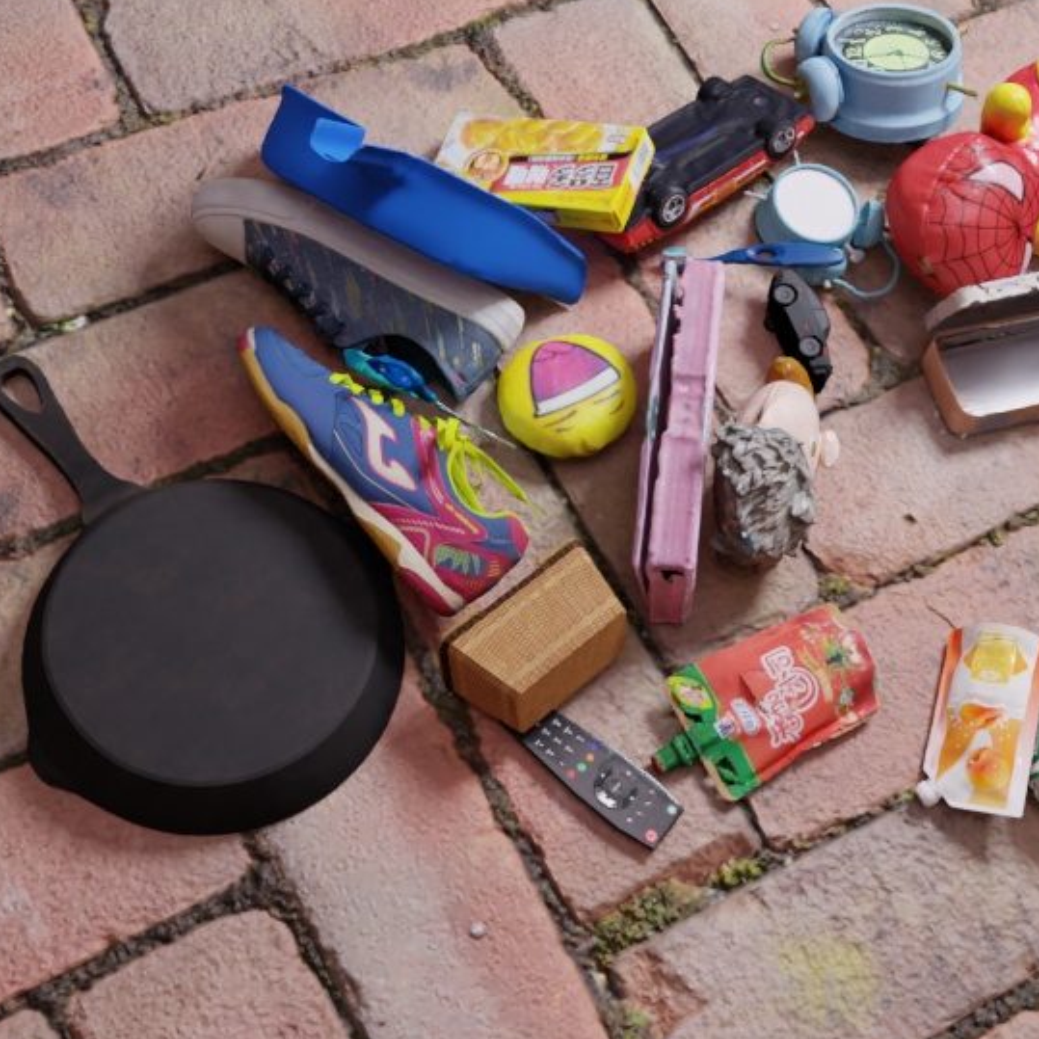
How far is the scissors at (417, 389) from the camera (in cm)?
113.1
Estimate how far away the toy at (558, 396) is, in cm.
118.8
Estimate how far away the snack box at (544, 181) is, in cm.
124.1
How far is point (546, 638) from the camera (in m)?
1.05
